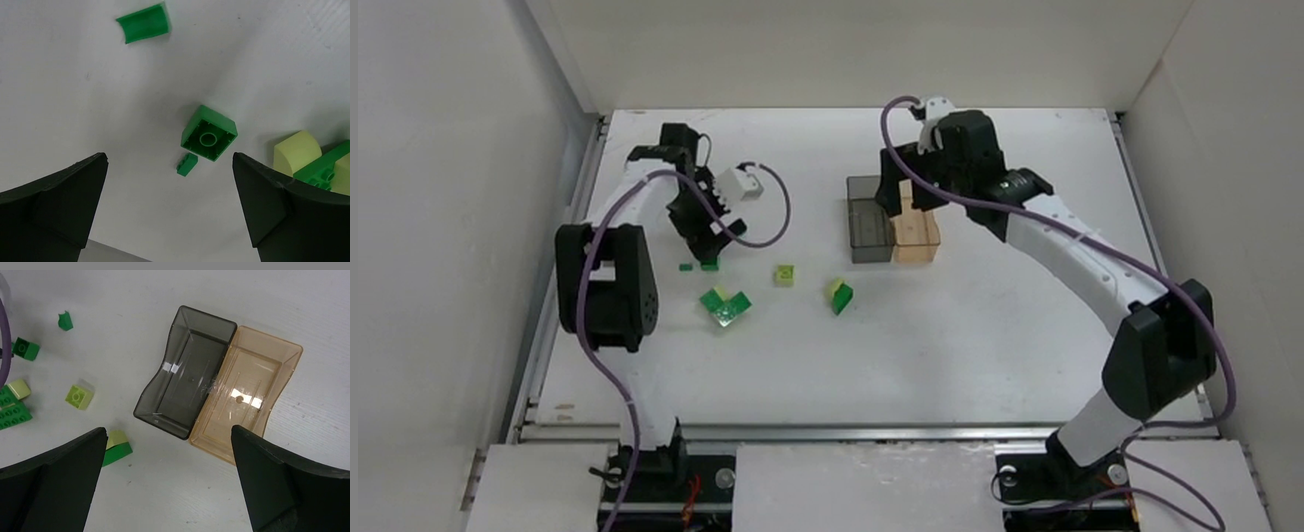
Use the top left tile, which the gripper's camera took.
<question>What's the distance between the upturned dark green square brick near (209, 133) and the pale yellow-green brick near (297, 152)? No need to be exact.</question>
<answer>That's roughly 7 centimeters.</answer>
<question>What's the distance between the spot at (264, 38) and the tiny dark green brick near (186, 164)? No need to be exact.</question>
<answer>That's roughly 12 centimeters.</answer>
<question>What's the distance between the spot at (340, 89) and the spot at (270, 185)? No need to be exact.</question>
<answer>That's roughly 11 centimeters.</answer>
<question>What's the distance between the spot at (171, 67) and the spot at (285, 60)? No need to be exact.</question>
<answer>That's roughly 8 centimeters.</answer>
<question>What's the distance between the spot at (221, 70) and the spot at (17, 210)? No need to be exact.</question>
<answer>That's roughly 14 centimeters.</answer>
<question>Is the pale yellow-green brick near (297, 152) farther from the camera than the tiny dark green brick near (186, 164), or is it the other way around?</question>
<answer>The tiny dark green brick, by depth.</answer>
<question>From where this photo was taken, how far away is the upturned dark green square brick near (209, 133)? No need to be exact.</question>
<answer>The depth is 16 centimeters.</answer>
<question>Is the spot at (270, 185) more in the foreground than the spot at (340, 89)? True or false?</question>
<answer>True</answer>
